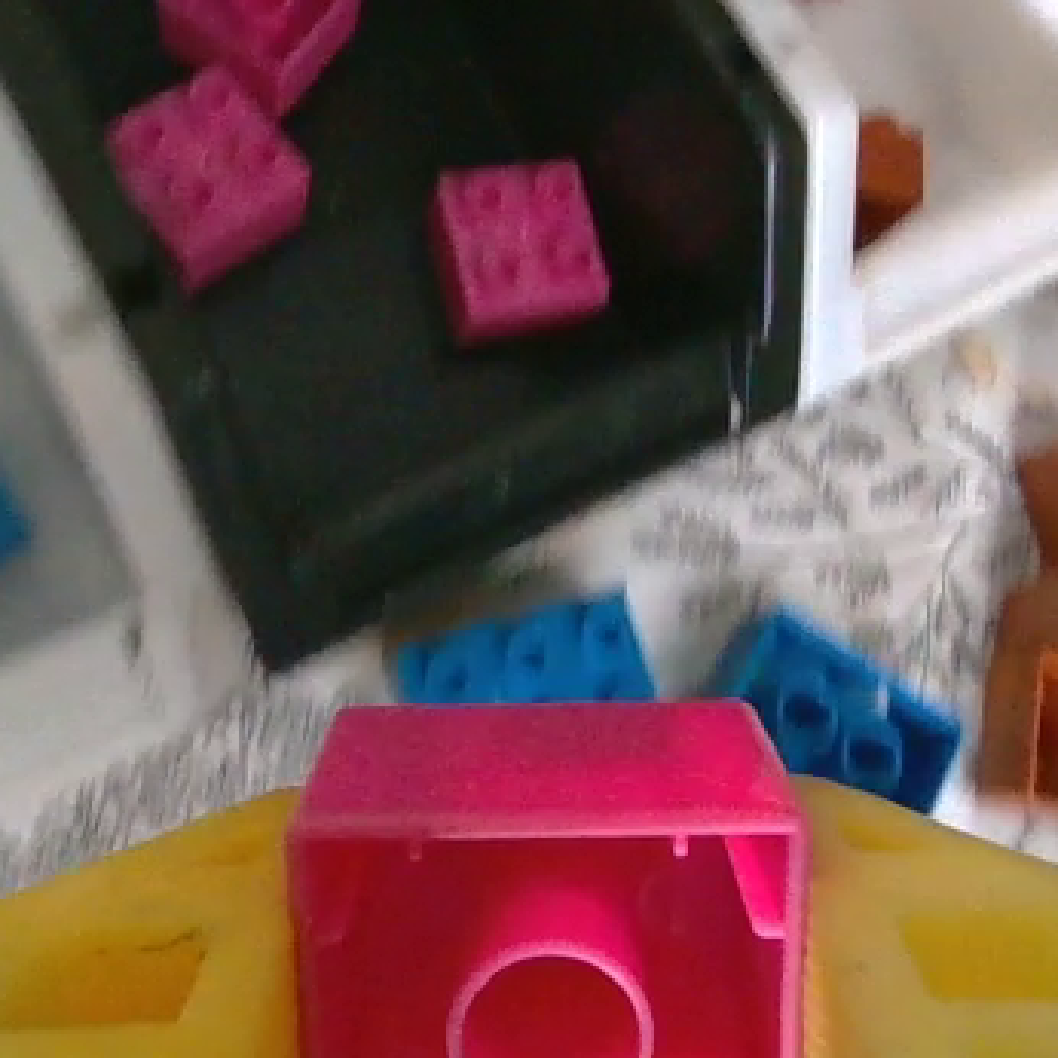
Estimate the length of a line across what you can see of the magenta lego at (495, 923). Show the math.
True span ~ 3.1 cm
Opposite edges: (295, 923), (805, 923)
Span in the image = 805 - 295 = 510 px
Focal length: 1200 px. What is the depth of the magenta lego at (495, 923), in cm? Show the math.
Distance from the camera = focal length * true span / span in the image = 1200 * 3.1 / 510 = 7.3 cm
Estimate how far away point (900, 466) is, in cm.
28.5
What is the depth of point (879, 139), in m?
0.270
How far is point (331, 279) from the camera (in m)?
0.260
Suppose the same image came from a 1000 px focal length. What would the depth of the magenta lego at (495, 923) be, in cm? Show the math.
Distance from the camera = focal length * true span / span in the image = 1000 * 3.1 / 510 = 6.1 cm
